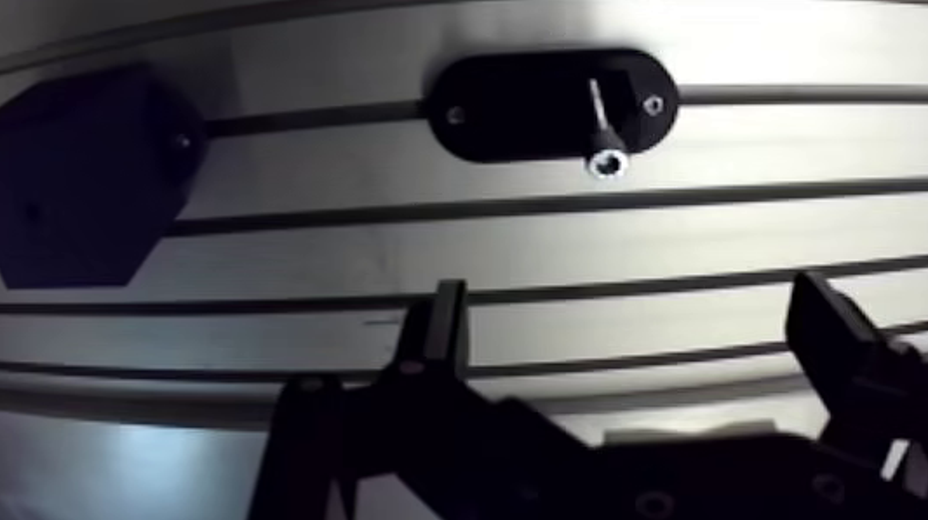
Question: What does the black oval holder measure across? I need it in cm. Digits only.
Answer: 4

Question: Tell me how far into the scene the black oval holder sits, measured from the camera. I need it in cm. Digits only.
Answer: 27

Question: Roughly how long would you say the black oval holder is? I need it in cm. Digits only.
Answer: 10

